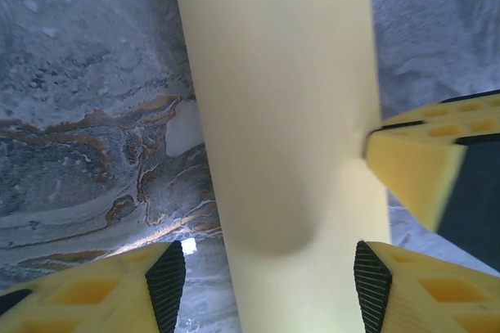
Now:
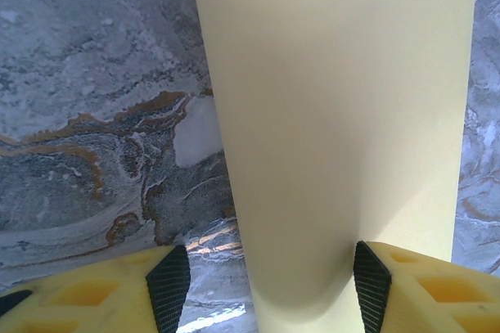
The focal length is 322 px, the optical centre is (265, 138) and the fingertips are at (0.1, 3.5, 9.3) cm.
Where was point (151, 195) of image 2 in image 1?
[145, 180]
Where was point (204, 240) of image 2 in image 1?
[186, 221]
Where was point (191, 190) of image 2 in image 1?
[176, 176]
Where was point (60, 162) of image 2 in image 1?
[75, 149]
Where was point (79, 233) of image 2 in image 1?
[83, 213]
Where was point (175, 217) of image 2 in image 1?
[163, 199]
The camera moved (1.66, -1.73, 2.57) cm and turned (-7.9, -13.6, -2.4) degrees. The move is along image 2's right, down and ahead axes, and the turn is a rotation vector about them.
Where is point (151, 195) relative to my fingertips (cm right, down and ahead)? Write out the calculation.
Match in image 1: (145, 180)
Lens distortion: small
With the camera's turn undone = (145, 180) rotated by (7.9, 13.6, 2.4) degrees = (226, 131)
Disparity in x = 226 - 151 = 75 px
Pixels from centre = 226 - 265 = -39 px
Depth = (focal length * move right - pixels from centre * move ahead) / disparity = (322 * 1.66 - (-39) * 2.57) / 75 = (534.52 - (-100.23)) / 75 = 634.75 / 75 = 8.5 cm
Right of the camera = (x - centre x) * depth / focal length = (151 - 265) * 8.5 / 322 = -3.0 cm
Down from the camera = (y - centre y) * depth / focal length = (195 - 138) * 8.5 / 322 = 1.5 cm
Offset = (right, down, depth) - fingertips = (-3.0, 1.5, 8.5) - (0.1, 3.5, 9.3) = (-3.1, -2.0, -0.8) cm
If I closed now, would that point be between the fingertips? no
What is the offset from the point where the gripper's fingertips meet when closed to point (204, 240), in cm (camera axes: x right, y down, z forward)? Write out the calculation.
Match in image 1: (186, 221)
Lens distortion: small
With the camera's turn undone = (186, 221) rotated by (7.9, 13.6, 2.4) degrees = (263, 171)
Disparity in y = 171 - 240 = -69 px
Pixels from centre = 171 - 138 = 33 px
Depth = (focal length * move down - pixels from centre * move ahead) / disparity = (322 * (-1.73) - 33 * 2.57) / (-69) = (-557.06 - 84.81) / (-69) = -641.87 / (-69) = 9.3 cm
Right of the camera = (x - centre x) * depth / focal length = (204 - 265) * 9.3 / 322 = -1.8 cm
Down from the camera = (y - centre y) * depth / focal length = (240 - 138) * 9.3 / 322 = 2.9 cm
Offset = (right, down, depth) - fingertips = (-1.8, 2.9, 9.3) - (0.1, 3.5, 9.3) = (-1.9, -0.6, 0.0) cm
If I closed now, would that point be between the fingertips? yes
